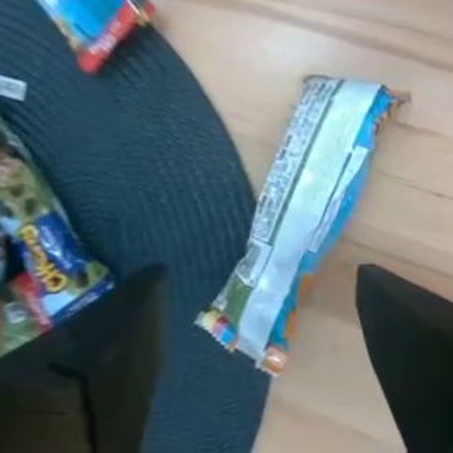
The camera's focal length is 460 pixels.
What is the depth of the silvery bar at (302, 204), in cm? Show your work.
Physical span ≈ 11.3 cm
Endpoints: (237, 349), (358, 81)
Span in pixels = √((358 - 237)² + (349 - 81)²) = 294 px
Depth = focal length × physical span / span in pixels = 460 × 11.3 / 294 = 17.7 cm
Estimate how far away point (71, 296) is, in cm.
20.4
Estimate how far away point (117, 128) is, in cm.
21.3
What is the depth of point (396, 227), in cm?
18.9
